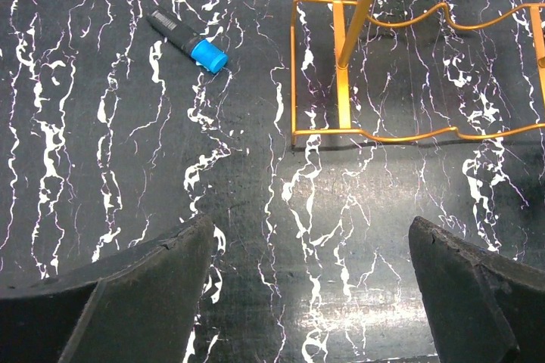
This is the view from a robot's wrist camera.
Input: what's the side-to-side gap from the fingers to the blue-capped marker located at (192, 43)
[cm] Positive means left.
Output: 13.6
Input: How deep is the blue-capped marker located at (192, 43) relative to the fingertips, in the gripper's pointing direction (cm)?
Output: 27.6
